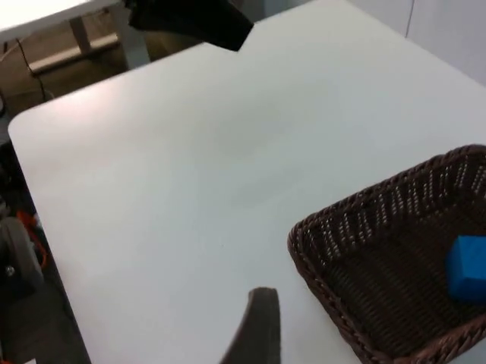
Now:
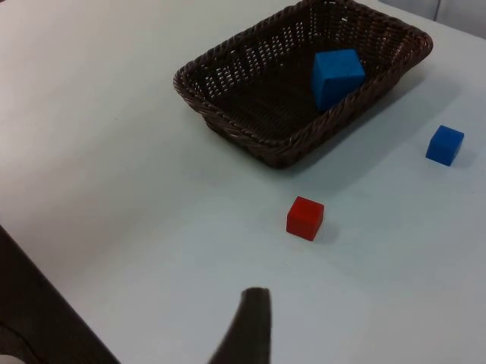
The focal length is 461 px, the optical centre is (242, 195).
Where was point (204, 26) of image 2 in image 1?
[333, 138]
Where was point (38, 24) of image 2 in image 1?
[166, 105]
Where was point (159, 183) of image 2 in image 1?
hidden
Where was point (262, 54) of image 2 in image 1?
[393, 208]
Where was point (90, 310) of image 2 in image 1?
out of view
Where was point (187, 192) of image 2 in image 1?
out of view
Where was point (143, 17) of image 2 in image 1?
[270, 114]
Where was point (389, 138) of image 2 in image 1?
out of view
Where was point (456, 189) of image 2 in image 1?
out of view
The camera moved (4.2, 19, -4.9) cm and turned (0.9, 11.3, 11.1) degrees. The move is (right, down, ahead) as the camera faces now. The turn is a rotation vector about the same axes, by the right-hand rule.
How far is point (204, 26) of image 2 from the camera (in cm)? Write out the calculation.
Same point in image 1: (333, 138)
Lens distortion: small
Without the rotation = (333, 138) rotated by (-0.9, -11.3, -11.1) degrees = (230, 139)
Shift in y = 139 - 26 = 113 px
Pixels from centre = 139 - 195 = -56 px
Depth = (focal length · move down - pixels from centre · move ahead) / shift = (461 · 19 - (-56) · (-4.9)) / 113 = (8759 - 274.4) / 113 = 8484.6 / 113 = 75.1 cm
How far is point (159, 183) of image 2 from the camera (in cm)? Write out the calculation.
Same point in image 1: hidden, so can't triangulate
Estimated depth ≈ 53.5 cm
